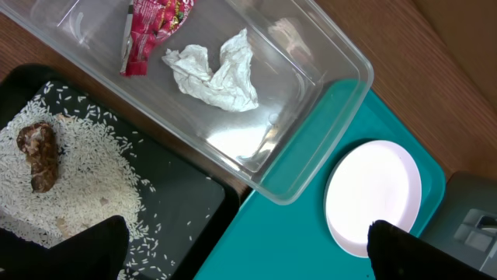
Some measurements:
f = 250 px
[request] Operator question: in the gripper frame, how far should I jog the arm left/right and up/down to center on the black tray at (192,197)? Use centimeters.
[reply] Aligning the claw with the black tray at (192,197) in gripper coordinates takes 7.5 centimeters to the left and 13.8 centimeters down.
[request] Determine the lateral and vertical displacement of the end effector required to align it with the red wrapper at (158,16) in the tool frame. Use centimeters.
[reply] The gripper should go 10.1 centimeters to the left and 7.3 centimeters up.
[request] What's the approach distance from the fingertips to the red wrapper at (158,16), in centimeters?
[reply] I'd say 23.8 centimeters.
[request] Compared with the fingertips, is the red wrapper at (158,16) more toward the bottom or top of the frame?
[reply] The red wrapper at (158,16) is nearer the top of the frame than the fingertips.
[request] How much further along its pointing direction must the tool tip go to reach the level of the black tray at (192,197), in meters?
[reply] Estimated 0.192 meters.
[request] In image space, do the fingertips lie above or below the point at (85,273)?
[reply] In the photo, the fingertips are above the point at (85,273).
